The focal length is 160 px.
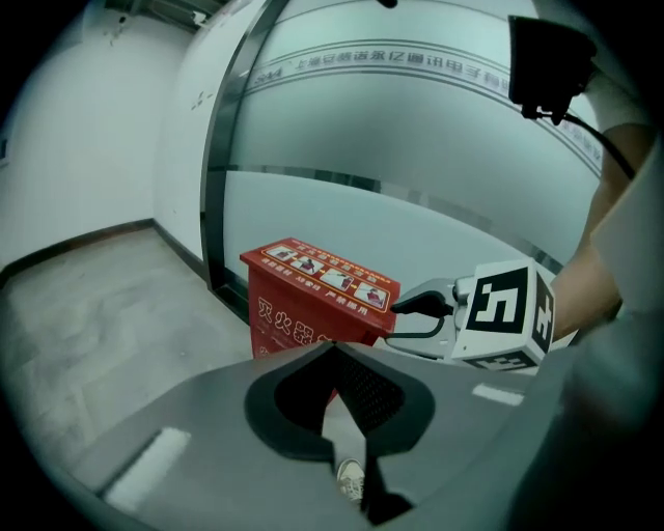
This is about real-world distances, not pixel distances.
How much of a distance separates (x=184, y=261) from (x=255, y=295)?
1.393 metres

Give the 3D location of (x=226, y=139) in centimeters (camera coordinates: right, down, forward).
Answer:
(-55.2, -66.3, 61.0)

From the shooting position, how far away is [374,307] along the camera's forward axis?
282mm

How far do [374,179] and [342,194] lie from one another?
111mm

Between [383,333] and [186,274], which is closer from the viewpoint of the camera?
[383,333]

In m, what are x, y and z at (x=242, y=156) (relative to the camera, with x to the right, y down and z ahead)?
(-0.439, -0.537, 0.627)

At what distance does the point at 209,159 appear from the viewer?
1.969 ft

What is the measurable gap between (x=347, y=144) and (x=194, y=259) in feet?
4.296

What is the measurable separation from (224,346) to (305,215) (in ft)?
2.491

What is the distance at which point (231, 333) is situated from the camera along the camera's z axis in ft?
2.402

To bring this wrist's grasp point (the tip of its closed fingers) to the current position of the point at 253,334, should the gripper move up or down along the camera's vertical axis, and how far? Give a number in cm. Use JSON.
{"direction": "down", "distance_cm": 18.1}

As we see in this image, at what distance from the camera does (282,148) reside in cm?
53.3

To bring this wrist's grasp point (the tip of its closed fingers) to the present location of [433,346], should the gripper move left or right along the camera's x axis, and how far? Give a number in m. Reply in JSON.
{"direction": "right", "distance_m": 0.110}

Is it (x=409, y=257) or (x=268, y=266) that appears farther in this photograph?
(x=409, y=257)

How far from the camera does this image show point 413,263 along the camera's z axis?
45.9cm

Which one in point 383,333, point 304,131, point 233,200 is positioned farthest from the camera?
point 233,200

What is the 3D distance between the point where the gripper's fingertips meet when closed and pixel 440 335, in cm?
12.9

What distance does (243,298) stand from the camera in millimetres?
926

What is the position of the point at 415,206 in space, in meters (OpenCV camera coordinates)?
(0.250, -0.168, 0.413)

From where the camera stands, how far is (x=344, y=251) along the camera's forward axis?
547mm

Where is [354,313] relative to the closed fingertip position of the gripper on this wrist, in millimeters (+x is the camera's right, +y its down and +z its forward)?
(33, 32, 149)

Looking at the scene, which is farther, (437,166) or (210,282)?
(210,282)

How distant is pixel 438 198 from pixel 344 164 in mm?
308

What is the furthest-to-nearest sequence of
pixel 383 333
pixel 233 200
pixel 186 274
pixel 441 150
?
pixel 186 274
pixel 233 200
pixel 441 150
pixel 383 333

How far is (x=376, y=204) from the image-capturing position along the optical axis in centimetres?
46.0

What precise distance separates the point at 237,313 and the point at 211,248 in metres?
0.432

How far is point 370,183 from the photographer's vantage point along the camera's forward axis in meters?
0.448
